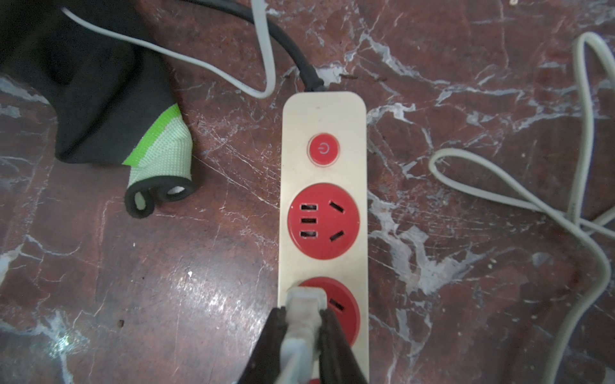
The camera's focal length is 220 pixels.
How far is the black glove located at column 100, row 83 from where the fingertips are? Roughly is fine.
7 inches
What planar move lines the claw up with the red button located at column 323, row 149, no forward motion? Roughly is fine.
right 0 inches, up 2 inches
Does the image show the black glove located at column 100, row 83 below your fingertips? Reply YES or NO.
NO
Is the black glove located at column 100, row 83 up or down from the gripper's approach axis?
up
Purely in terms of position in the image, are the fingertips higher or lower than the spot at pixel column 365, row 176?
lower
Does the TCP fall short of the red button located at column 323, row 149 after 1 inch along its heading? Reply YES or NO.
YES
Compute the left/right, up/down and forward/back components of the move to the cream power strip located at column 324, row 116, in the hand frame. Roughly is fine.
right 0 inches, up 3 inches, forward 2 inches
